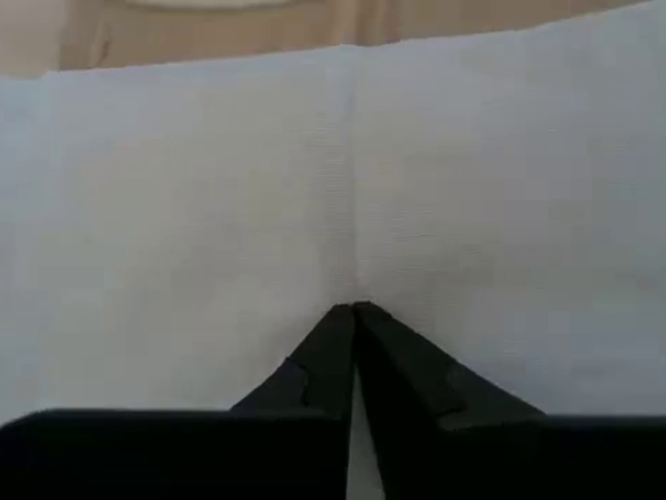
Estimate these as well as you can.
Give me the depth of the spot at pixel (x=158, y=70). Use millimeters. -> 140 millimeters
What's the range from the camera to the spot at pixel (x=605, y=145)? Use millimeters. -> 108 millimeters
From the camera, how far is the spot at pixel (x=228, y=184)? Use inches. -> 5.0 inches
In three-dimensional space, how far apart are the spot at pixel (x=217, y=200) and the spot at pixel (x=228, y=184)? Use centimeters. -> 0.6 centimeters
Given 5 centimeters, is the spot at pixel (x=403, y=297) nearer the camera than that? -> Nope
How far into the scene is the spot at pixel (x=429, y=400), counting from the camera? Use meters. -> 0.064 meters
